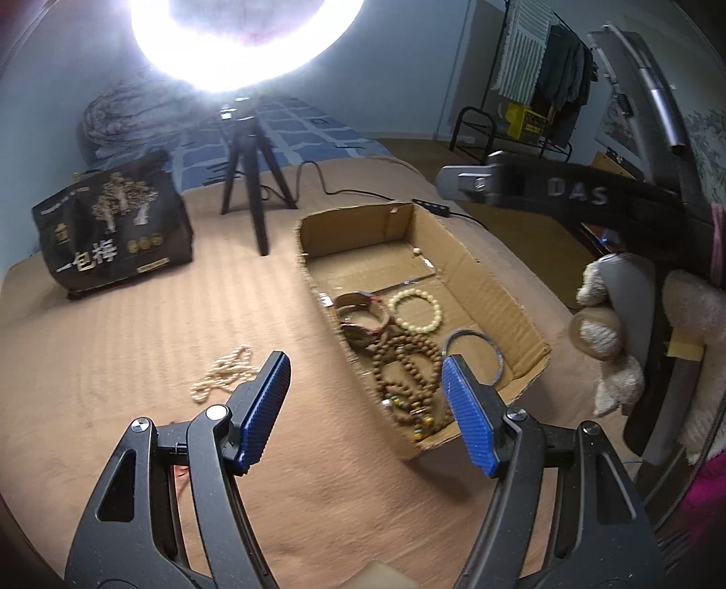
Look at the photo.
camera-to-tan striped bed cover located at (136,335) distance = 23.5 cm
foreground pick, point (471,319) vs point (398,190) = Point (471,319)
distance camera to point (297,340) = 27.0 cm
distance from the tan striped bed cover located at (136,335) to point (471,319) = 39.0 cm
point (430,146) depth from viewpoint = 184.0 cm
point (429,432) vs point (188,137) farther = Point (188,137)
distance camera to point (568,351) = 30.0 cm
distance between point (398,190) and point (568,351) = 41.1 cm
